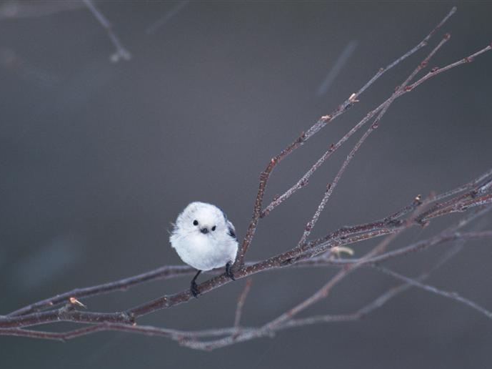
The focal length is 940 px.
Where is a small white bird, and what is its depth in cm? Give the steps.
Pixel: (204, 239)
Opposite edges: (193, 202), (199, 293)
Apparent size = √((199 - 193)² + (293 - 202)²) = 91 px
True size ≈ 7.5 cm
Depth = focal length · true size / apparent size = 940 · 7.5 / 91 = 77.5 cm
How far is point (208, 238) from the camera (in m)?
0.772
